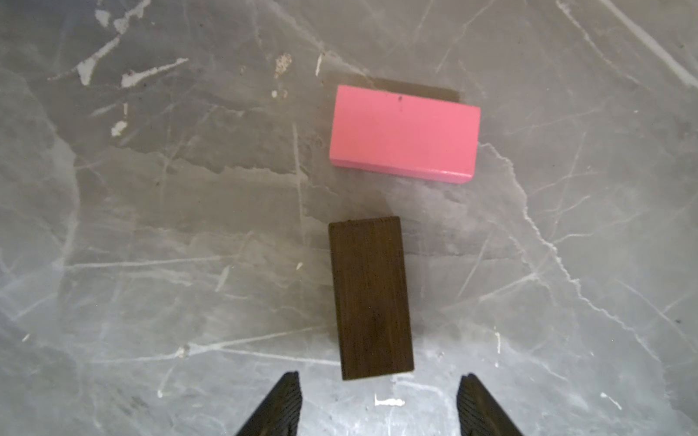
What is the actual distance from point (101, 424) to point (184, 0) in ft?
0.571

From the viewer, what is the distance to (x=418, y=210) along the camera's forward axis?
129 millimetres

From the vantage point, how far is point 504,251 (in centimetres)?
12.7

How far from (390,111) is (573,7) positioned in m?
0.105

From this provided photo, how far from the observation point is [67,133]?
0.136 meters

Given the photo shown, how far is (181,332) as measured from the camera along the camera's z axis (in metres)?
0.132

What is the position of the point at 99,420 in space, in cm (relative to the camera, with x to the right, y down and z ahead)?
(-10.5, 8.0, 13.2)

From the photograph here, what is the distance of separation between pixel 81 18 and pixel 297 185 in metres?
0.113

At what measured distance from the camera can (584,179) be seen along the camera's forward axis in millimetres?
127

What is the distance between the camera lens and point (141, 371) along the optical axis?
0.132 m

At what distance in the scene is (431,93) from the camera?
5.17 inches

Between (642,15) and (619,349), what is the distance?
0.492 ft

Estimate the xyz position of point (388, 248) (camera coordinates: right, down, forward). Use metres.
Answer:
(0.017, 0.011, 0.116)

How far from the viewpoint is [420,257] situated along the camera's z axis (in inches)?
5.06
